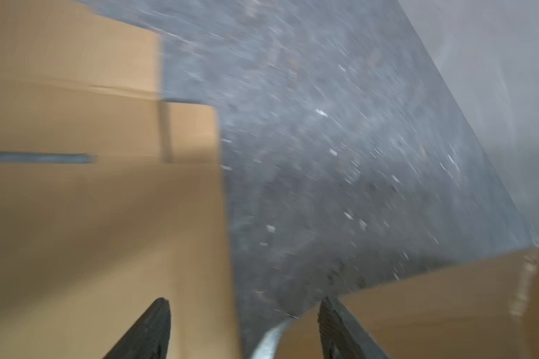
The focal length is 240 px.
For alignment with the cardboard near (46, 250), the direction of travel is left.
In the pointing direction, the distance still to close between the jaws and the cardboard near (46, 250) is 2 inches.
